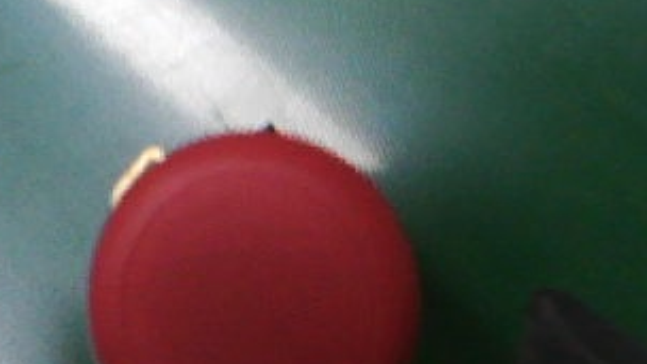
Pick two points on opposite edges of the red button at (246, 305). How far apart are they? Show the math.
Physical size ≈ 4.2 cm
Endpoints: (90, 305), (418, 305)
Size in pixels = 418 - 90 = 328 px
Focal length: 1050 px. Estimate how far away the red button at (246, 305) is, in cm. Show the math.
Depth = focal length * physical size / size in pixels = 1050 * 4.2 / 328 = 13.4 cm
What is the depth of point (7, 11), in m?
0.203
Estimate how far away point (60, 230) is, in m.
0.198
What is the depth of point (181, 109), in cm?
19.7
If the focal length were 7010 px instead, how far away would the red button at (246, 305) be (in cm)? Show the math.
Depth = focal length * physical size / size in pixels = 7010 * 4.2 / 328 = 89.8 cm
